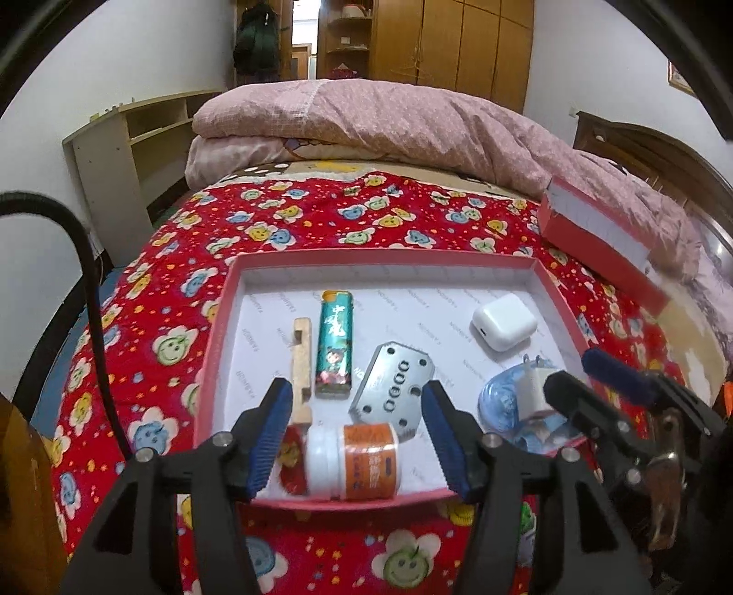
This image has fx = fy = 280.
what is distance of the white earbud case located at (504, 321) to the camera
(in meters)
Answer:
approximately 0.195 meters
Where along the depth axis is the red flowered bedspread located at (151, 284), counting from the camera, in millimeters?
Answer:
approximately 231 millimeters
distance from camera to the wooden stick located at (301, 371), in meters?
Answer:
approximately 0.172 meters
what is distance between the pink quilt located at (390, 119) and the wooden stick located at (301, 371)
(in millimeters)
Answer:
approximately 621 millimeters
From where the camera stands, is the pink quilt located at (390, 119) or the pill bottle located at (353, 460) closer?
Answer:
the pill bottle
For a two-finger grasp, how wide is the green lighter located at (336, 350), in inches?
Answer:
approximately 0.9 inches
